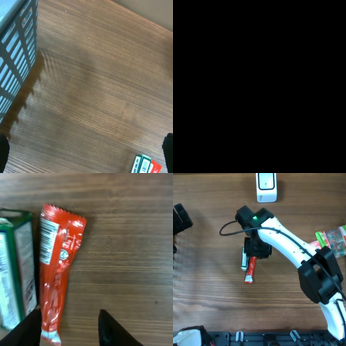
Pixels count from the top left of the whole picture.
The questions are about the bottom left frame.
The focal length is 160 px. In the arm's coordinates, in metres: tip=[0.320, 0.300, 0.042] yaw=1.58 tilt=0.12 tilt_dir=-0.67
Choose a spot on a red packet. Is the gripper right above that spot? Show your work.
Red packet: at (57, 269)
Where the gripper would land: (74, 268)
Error right in the image ≈ -0.013 m
Error up in the image ≈ 0.009 m
Image right, in the arm's axes = (cos(yaw), sin(yaw)) = (cos(1.58), sin(1.58)) = (-0.009, 1.000)
Image up, in the arm's axes = (-sin(yaw), cos(yaw)) = (-1.000, -0.009)
Move = error right · image right + error up · image up = -0.013 · (-0.009, 1.000) + 0.009 · (-1.000, -0.009) = (-0.009, -0.013) m
Goal = tip + move = (0.320, 0.300) + (-0.009, -0.013) = (0.311, 0.287) m
Length of the move = √((-0.009)² + (-0.013)²) = 0.016 m
Lined up (within 0.02 m)? 0.016 < 0.02, so yes
